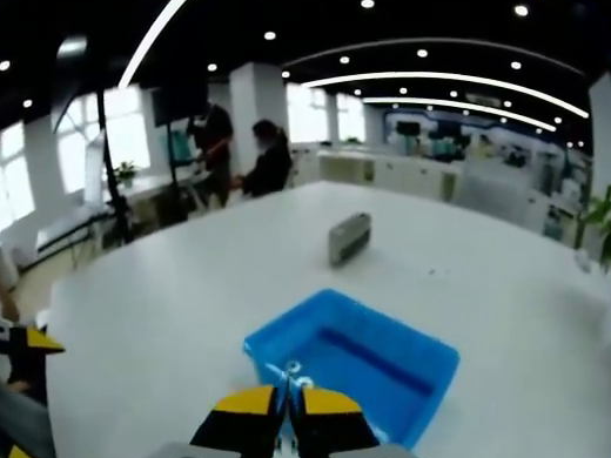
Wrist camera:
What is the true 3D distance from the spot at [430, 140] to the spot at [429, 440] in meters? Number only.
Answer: 5.59
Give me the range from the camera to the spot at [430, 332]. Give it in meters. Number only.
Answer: 0.26
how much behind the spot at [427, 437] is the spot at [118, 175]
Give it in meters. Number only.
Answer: 2.09
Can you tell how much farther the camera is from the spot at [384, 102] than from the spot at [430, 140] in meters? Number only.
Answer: 1.01
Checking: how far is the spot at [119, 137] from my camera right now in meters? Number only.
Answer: 2.94
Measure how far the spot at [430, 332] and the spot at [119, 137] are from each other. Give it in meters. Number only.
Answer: 4.39
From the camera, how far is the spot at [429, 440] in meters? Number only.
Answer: 0.14
